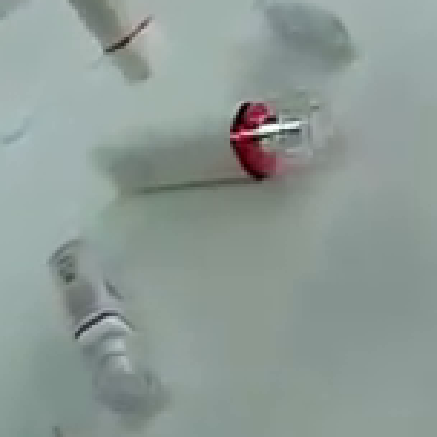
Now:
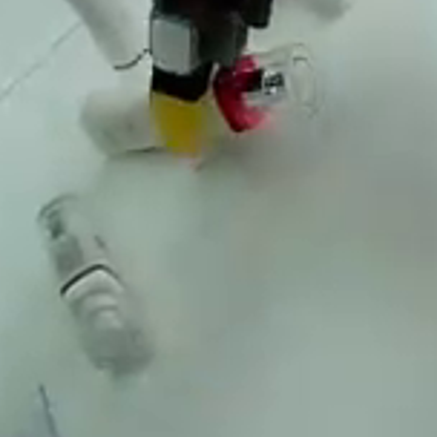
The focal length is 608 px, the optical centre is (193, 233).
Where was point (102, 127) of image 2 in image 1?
[113, 163]
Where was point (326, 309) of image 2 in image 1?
[334, 353]
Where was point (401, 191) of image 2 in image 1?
[406, 235]
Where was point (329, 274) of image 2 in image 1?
[336, 319]
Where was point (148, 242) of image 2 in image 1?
[158, 288]
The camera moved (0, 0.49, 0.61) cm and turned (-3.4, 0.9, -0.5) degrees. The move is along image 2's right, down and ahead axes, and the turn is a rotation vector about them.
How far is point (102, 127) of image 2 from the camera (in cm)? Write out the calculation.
In image 1: (113, 163)
Lens distortion: small
With the camera's turn undone = (113, 163) rotated by (3.4, -0.9, 0.5) degrees = (103, 125)
Shift in y = 125 − 127 = -2 px, too small to triangulate
Depth ≈ 41.0 cm
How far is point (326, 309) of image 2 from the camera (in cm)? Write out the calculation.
In image 1: (334, 353)
Lens distortion: too large to triangulate
Depth ≈ 26.1 cm
